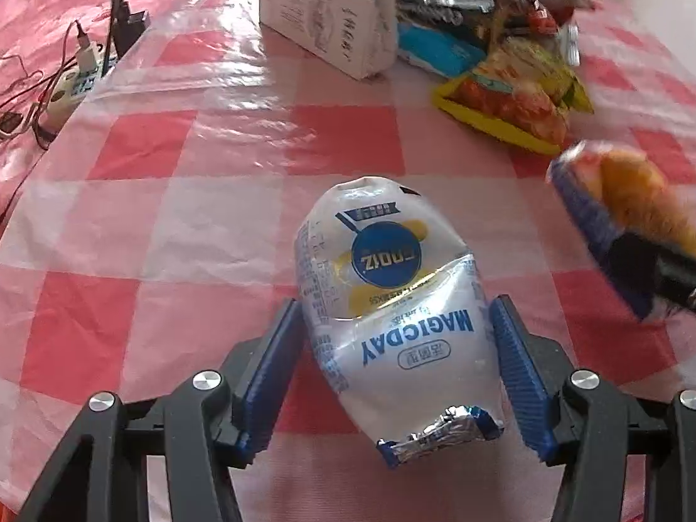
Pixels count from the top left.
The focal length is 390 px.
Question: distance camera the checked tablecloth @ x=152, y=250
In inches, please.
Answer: Maybe 5.4 in.

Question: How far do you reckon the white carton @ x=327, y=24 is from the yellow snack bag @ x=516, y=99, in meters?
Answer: Estimated: 0.123 m.

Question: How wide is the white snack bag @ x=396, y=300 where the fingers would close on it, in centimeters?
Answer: Close to 5.3 cm.

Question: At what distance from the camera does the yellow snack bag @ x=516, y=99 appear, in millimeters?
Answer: About 185 mm.

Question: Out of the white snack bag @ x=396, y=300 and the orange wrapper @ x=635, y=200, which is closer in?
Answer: That would be the white snack bag.

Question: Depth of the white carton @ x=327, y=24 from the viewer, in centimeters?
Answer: 21.6 cm or so.

